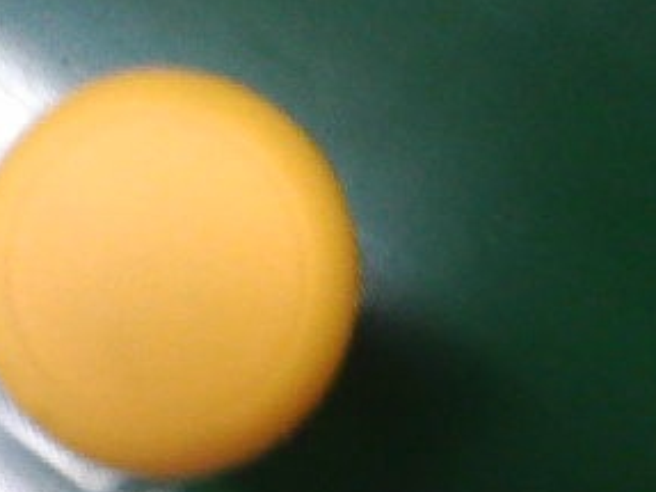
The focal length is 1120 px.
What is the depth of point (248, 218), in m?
0.10
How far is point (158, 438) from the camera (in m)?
0.10
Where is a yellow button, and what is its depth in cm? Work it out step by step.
Position in the image: (163, 271)
Edges: (14, 146), (318, 400)
Size in the image = √((318 - 14)² + (400 - 146)²) = 396 px
Physical size ≈ 3.5 cm
Depth = focal length · physical size / size in the image = 1120 · 3.5 / 396 = 9.9 cm
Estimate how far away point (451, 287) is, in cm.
18.3
